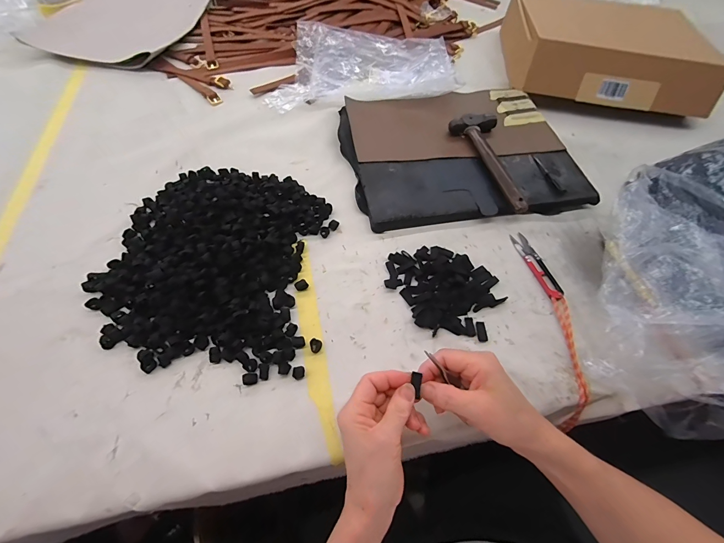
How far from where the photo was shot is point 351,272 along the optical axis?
1.362ft

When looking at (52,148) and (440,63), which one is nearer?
(52,148)

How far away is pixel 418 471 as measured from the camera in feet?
1.796

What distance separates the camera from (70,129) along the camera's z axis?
1.670ft

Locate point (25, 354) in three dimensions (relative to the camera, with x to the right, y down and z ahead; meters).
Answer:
(-0.364, 0.090, 0.345)

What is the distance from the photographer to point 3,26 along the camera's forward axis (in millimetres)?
613

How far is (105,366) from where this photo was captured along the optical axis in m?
0.340

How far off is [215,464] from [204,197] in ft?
1.088

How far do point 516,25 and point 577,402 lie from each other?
0.739m

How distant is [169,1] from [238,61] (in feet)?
1.087

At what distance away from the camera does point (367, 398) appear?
27.9 cm

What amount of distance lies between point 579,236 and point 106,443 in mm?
635

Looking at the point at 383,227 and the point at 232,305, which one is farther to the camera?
the point at 383,227

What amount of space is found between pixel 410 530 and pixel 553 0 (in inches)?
41.67

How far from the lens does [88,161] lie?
484 millimetres

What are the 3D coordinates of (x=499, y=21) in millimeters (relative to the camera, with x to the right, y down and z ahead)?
(333, -607, 773)

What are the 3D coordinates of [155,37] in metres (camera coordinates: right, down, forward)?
(-0.458, -0.520, 0.707)

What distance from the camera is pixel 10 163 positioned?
53.4 cm

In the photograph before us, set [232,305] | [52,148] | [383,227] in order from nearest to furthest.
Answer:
[232,305]
[383,227]
[52,148]

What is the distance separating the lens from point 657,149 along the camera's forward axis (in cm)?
60.1

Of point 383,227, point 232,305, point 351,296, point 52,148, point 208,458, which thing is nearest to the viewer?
point 208,458

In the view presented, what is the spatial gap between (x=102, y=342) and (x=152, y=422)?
0.108 meters

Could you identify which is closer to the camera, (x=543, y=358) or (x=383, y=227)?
(x=543, y=358)
